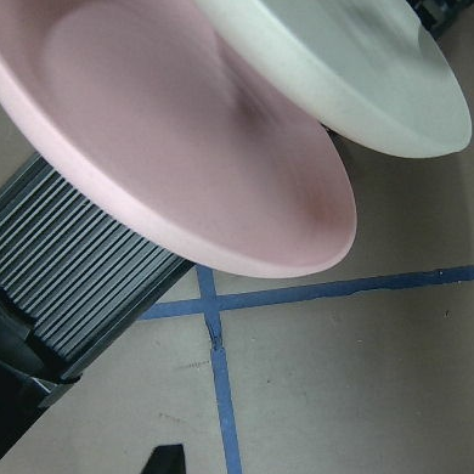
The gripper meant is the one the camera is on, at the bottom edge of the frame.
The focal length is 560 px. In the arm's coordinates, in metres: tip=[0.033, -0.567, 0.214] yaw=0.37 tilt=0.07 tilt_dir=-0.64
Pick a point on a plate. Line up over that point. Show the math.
Plate: pixel (102, 60)
Where the gripper would land: (316, 287)
Offset right in the picture ≈ -0.094 m
Offset up in the picture ≈ 0.126 m
Picture right, in the arm's axes = (cos(yaw), sin(yaw)) = (cos(0.37), sin(0.37)) = (0.932, 0.362)
Picture up, in the arm's axes = (-sin(yaw), cos(yaw)) = (-0.362, 0.932)
Move = offset right × picture right + offset up × picture up = -0.094 × (0.932, 0.362) + 0.126 × (-0.362, 0.932) = (-0.133, 0.083) m
Target = tip + move = (0.033, -0.567) + (-0.133, 0.083) = (-0.100, -0.484) m
Distance to move = √((-0.133)² + 0.083²) = 0.157 m
Already lined up (within 0.02 m)? 0.157 ≥ 0.02, so no
